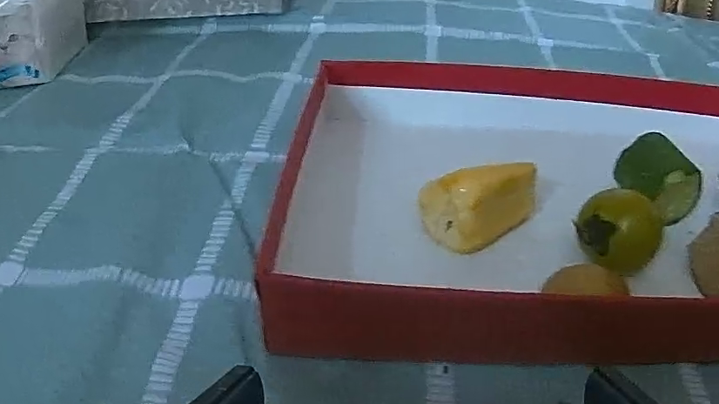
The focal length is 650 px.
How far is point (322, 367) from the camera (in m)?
0.20
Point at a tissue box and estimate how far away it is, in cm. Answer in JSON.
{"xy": [3, 28], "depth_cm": 35.2}
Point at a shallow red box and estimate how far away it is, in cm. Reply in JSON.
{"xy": [342, 209], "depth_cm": 27.8}
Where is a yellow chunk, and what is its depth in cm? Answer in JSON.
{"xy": [467, 209], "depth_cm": 24.4}
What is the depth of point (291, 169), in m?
0.25
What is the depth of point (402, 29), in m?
0.50
